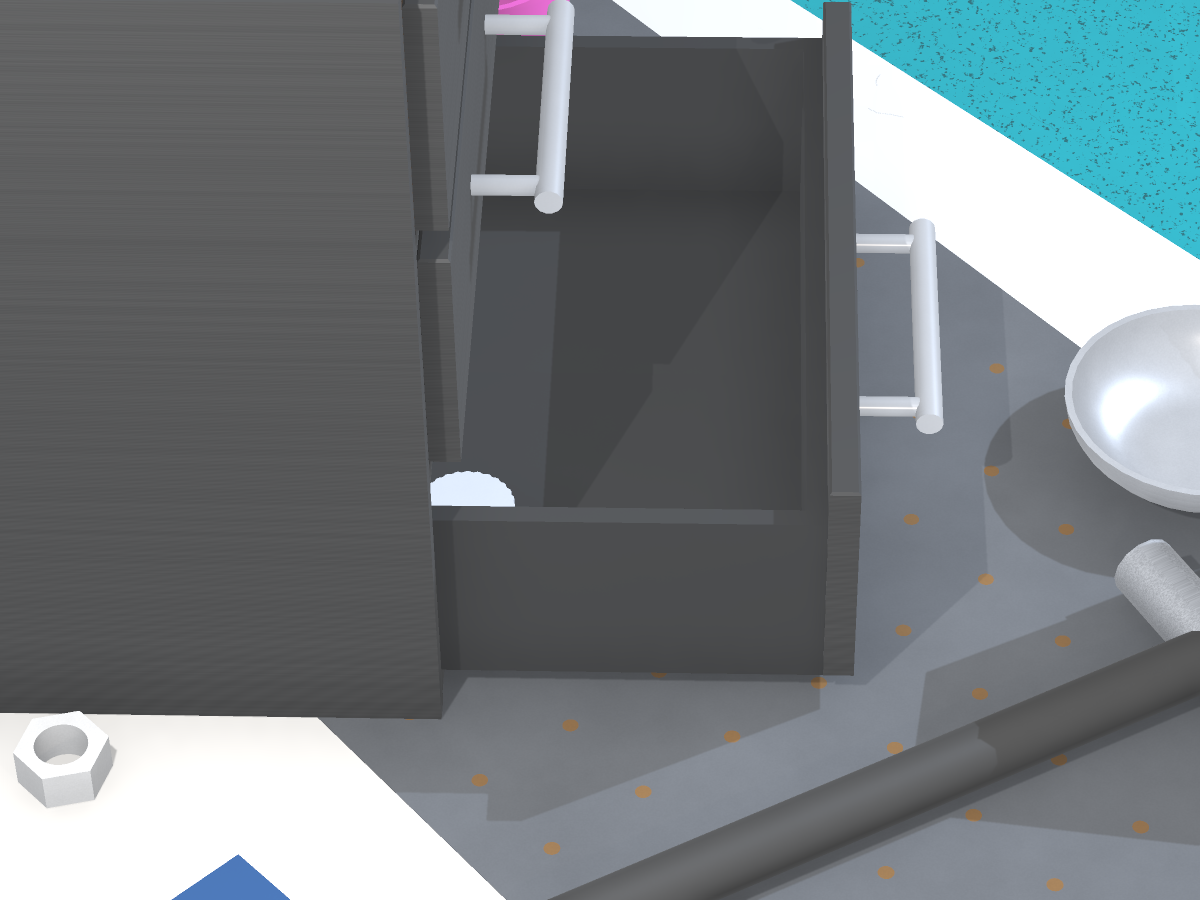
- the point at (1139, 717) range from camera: 1.6 m
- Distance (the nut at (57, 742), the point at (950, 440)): 0.4 m
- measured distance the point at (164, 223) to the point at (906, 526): 0.4 m
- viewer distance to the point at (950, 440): 1.7 m
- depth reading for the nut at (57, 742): 1.6 m
